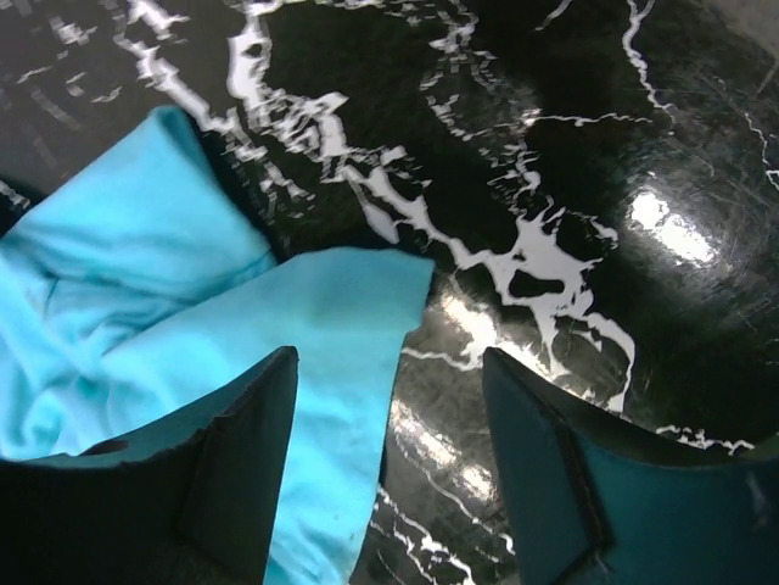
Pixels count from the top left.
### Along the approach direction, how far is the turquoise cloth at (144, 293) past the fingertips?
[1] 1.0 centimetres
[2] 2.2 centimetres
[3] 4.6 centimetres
3

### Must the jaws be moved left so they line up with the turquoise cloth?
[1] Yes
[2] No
1

